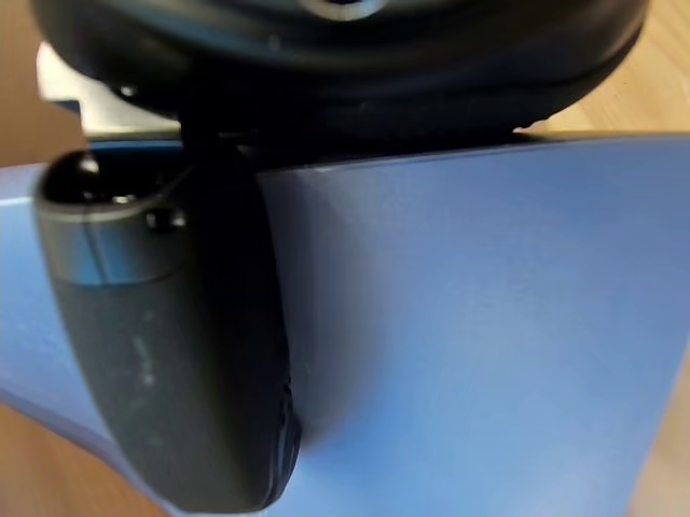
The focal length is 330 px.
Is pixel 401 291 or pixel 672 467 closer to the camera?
pixel 401 291

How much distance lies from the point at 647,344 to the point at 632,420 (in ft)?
0.108

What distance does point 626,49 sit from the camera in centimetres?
6.1

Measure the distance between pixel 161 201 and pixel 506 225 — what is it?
7.4cm

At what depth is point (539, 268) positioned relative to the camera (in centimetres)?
8.7

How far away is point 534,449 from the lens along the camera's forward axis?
0.371 ft

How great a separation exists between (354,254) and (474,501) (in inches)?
4.30

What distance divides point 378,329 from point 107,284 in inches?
2.44

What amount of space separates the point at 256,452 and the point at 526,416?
0.284 feet

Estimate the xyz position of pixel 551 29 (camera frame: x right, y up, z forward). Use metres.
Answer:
(0.028, 0.033, 0.046)

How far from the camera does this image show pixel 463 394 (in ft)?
0.332

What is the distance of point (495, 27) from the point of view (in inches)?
1.74

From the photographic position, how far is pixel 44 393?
103 millimetres

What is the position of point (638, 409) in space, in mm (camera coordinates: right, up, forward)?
(99, -51, 111)

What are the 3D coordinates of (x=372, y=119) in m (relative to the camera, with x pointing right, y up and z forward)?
(0.004, 0.027, 0.062)

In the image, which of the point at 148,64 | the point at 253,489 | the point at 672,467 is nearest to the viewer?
the point at 148,64

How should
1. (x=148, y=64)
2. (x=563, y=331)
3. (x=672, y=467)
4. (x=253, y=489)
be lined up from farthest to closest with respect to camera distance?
(x=672, y=467), (x=563, y=331), (x=253, y=489), (x=148, y=64)

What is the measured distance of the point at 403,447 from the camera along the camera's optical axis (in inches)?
4.20

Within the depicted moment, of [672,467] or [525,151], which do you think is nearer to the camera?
[525,151]

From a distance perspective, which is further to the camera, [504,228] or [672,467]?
[672,467]

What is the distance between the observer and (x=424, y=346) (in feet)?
0.305

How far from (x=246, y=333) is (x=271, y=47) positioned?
0.049 m

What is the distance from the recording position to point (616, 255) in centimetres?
8.8
